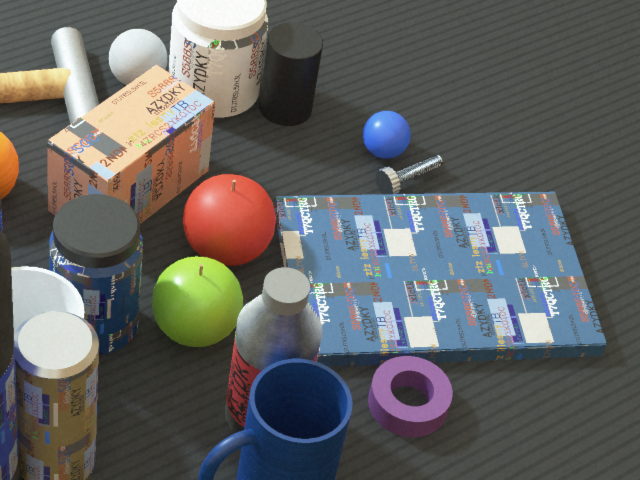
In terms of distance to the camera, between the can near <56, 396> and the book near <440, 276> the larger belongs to the book.
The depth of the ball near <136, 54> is 123.4 centimeters.
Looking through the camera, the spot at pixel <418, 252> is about 116.3 centimeters away.
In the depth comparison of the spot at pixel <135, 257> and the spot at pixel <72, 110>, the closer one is the spot at pixel <135, 257>.
